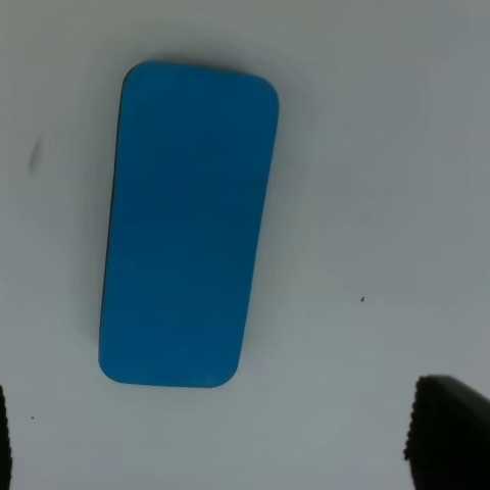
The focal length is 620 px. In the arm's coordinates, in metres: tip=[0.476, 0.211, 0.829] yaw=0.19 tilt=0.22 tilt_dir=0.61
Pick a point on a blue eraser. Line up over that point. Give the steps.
Blue eraser: pixel (188, 226)
Going straight down, the gripper lands at: (152, 267)
Gap right in the picture ≈ 0.013 m
Gap up in the picture ≈ 0.014 m
Picture right, in the arm's axes = (cos(yaw), sin(yaw)) = (cos(0.19), sin(0.19)) = (0.982, 0.189)
Picture up, in the arm's axes = (-sin(yaw), cos(yaw)) = (-0.189, 0.982)
Move = gap right * picture right + gap up * picture up = 0.013 * (0.982, 0.189) + 0.014 * (-0.189, 0.982) = (0.010, 0.016) m
Target = tip + move = (0.476, 0.211) + (0.010, 0.016) = (0.486, 0.227) m
Distance to move = sqrt(0.010^2 + 0.016^2) = 0.019 m
Lined up before moving (within 0.02 m)? 0.019 < 0.02, so yes
